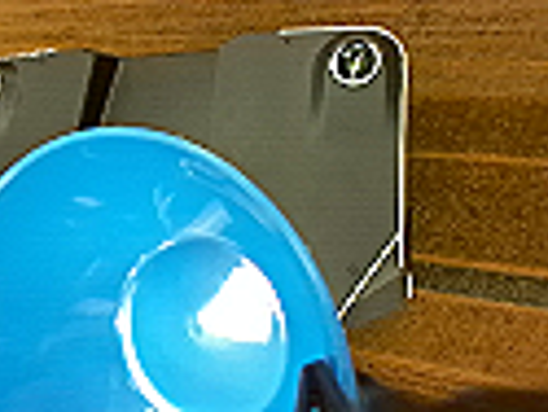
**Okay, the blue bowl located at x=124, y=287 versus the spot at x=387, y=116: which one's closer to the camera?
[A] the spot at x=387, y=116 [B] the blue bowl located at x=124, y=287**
[B]

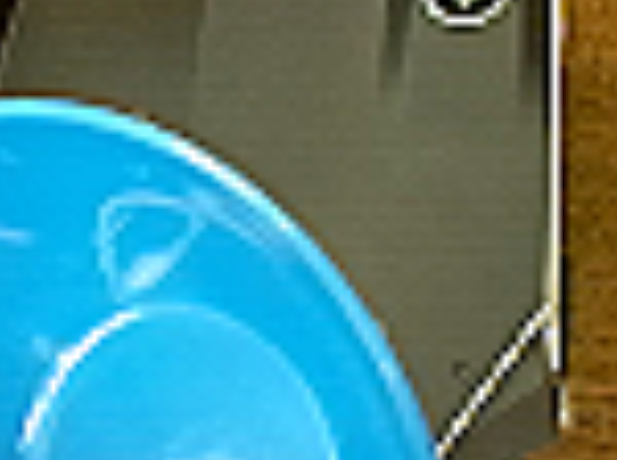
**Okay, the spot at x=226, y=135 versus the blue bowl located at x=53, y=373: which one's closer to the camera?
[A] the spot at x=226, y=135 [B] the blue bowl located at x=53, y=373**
[B]

